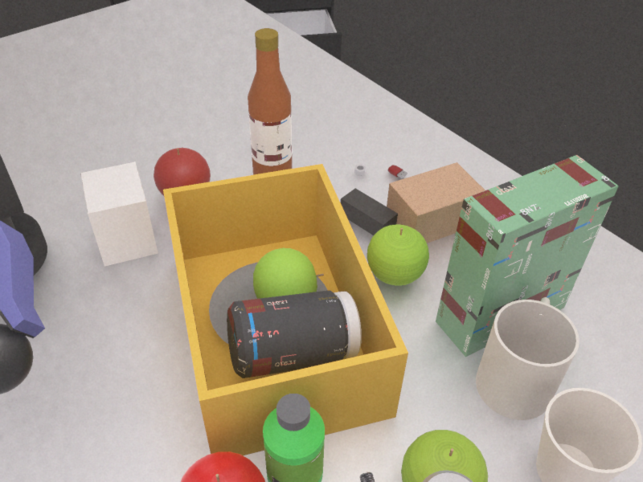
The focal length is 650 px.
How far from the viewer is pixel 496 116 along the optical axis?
2349mm

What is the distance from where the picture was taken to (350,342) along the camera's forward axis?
2.263 feet

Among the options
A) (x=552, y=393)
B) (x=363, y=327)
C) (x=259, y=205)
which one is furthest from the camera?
(x=259, y=205)

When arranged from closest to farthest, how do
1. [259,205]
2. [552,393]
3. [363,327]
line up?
[552,393] → [363,327] → [259,205]

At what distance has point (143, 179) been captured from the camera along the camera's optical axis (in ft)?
3.22

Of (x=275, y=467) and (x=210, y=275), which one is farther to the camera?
(x=210, y=275)

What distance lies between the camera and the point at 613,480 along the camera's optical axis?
0.66 m

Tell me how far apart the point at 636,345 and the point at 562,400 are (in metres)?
0.20

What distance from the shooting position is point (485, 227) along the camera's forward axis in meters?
0.64

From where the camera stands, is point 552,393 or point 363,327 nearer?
point 552,393

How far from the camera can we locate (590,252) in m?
0.89

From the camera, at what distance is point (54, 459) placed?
66.5cm

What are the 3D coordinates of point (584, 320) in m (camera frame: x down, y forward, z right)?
(0.099, 0.806, 0.326)

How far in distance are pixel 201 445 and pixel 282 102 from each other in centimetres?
45.6

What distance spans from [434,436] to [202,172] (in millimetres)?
492

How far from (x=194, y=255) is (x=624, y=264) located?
0.58 meters

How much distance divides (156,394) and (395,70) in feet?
6.83

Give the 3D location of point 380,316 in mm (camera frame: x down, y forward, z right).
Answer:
(76, 660, 60)

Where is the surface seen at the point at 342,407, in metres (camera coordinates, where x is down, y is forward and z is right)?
(0.169, 0.660, 0.022)

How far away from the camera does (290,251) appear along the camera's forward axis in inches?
30.01

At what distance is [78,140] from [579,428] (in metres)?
0.84

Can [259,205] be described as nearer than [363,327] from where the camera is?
No

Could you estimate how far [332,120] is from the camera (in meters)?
1.10
